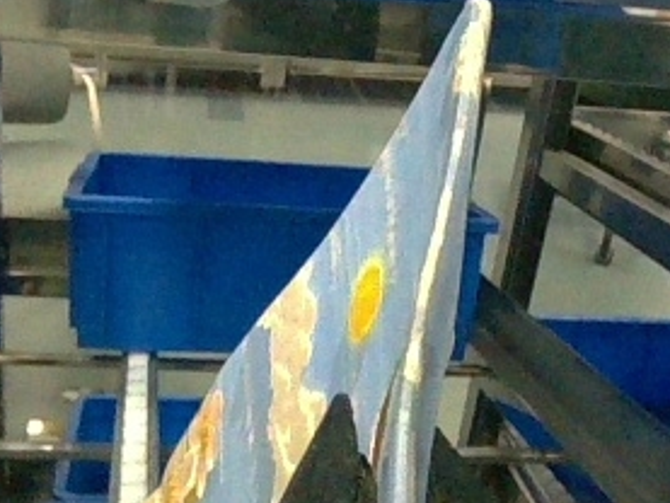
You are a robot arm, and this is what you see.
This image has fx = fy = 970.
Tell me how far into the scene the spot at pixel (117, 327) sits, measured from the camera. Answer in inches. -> 40.3 inches
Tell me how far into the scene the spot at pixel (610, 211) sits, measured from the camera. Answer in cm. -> 108.6 centimeters
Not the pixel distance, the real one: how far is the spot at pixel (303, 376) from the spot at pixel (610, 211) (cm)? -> 99.7 centimeters
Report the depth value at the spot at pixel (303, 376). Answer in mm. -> 140 millimeters
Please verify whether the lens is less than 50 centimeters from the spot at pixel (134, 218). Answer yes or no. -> No
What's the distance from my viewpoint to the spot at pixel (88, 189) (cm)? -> 106.3 centimeters
